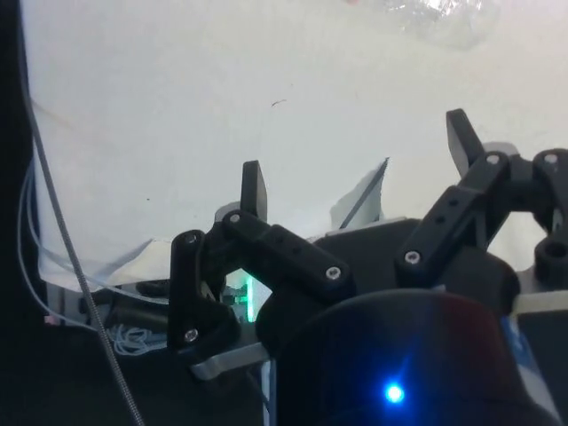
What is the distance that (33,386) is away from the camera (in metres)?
0.92

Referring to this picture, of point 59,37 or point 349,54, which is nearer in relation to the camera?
point 59,37

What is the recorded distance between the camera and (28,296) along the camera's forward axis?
91.2 cm

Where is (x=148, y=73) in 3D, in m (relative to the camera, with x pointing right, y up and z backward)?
(-0.126, 0.137, -0.498)

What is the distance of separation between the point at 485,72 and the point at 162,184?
1.199 ft

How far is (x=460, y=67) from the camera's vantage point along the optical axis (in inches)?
20.53

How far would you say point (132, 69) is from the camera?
0.49 meters

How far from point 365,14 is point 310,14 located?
0.156 ft

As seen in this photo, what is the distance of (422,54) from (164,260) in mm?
438

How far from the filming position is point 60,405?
92.7 cm

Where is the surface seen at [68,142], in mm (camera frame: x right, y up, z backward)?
(-225, 83, -564)

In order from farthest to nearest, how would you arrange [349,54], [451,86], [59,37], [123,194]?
1. [123,194]
2. [451,86]
3. [349,54]
4. [59,37]

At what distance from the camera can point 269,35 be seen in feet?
1.56

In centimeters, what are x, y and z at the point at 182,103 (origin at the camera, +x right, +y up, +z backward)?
(-10.2, 11.7, -53.1)

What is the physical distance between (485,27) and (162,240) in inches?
18.23

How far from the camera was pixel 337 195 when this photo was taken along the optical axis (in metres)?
0.67

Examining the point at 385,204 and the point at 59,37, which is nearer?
the point at 59,37

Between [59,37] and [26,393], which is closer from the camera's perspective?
[59,37]

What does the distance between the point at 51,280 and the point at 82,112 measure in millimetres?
347

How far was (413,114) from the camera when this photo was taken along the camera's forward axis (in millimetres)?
568

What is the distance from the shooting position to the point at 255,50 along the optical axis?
486mm

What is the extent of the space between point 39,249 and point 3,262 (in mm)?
270

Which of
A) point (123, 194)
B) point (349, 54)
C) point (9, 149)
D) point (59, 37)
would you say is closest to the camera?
point (59, 37)
